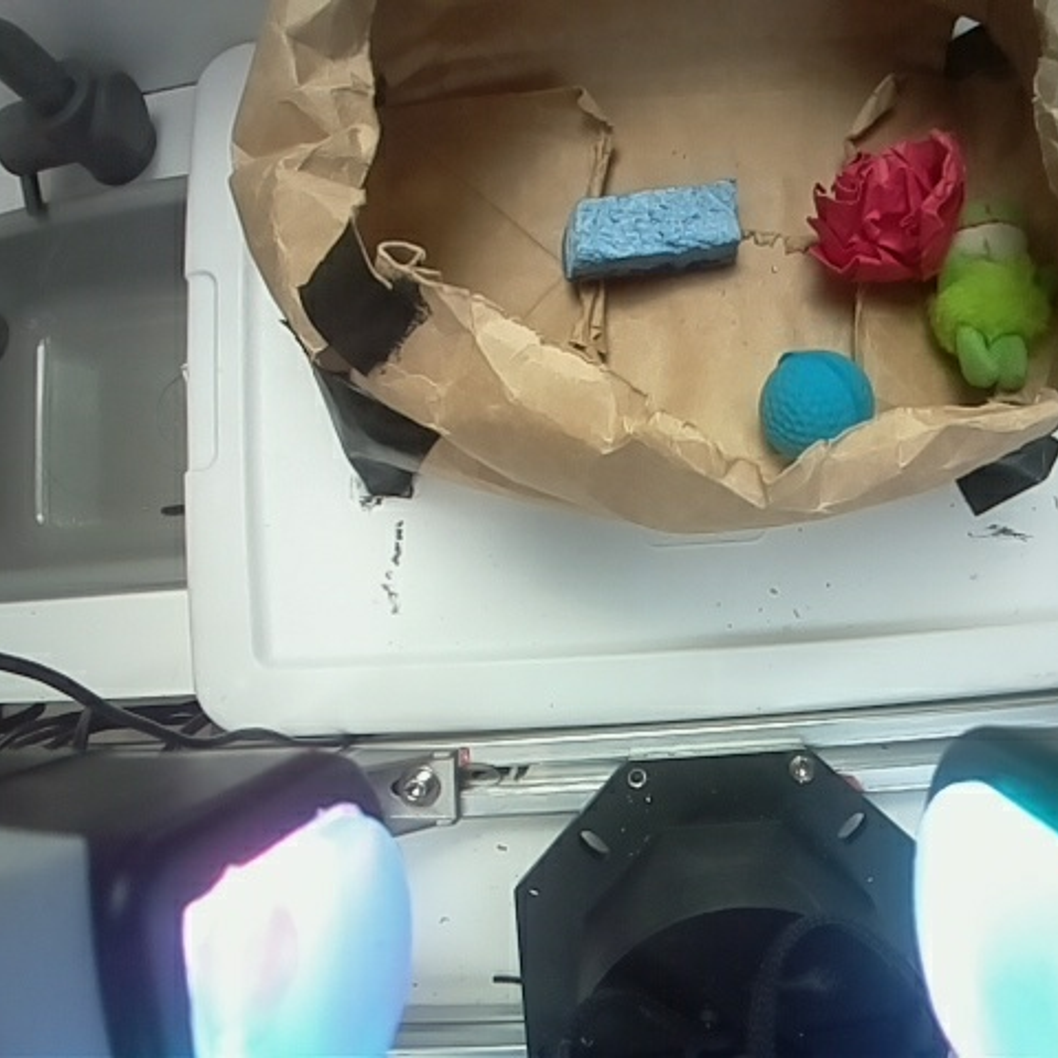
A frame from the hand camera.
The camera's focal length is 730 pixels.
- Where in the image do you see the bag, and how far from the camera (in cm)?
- x=580, y=433, 16.5 centimeters
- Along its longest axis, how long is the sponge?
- 6.7 centimeters
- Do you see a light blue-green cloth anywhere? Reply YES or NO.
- NO
